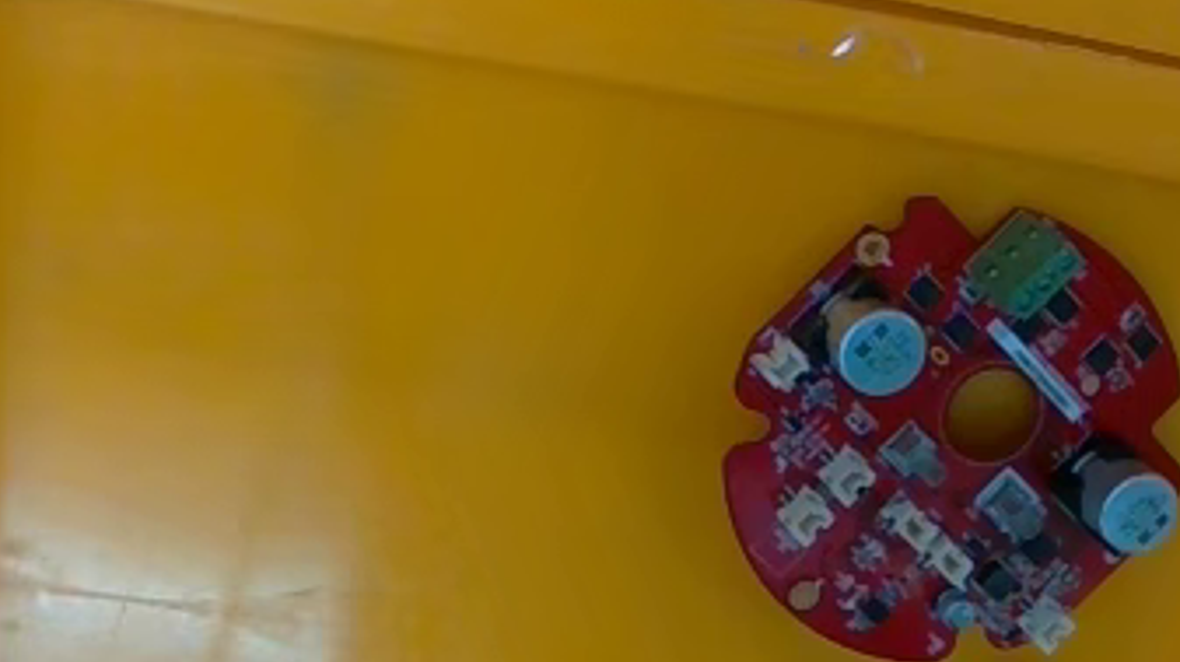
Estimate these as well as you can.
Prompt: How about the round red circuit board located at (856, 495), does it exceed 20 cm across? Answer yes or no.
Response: no

